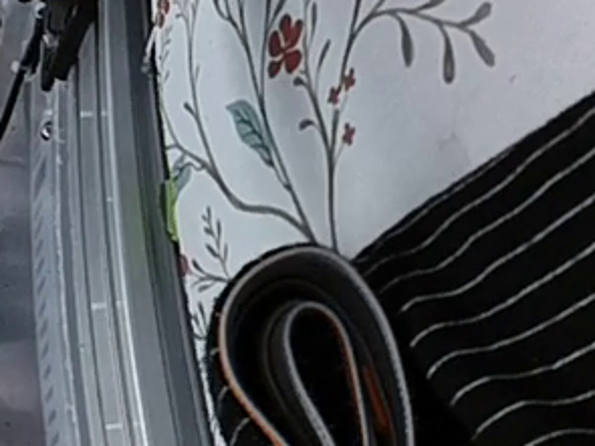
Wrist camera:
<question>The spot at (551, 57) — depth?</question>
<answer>9.2cm or so.</answer>
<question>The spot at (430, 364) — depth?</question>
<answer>10.2cm or so.</answer>
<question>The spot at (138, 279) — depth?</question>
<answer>23.2cm or so.</answer>
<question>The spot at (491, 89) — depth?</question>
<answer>10.2cm or so.</answer>
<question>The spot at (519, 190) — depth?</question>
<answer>9.5cm or so.</answer>
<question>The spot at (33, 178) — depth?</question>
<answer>37.3cm or so.</answer>
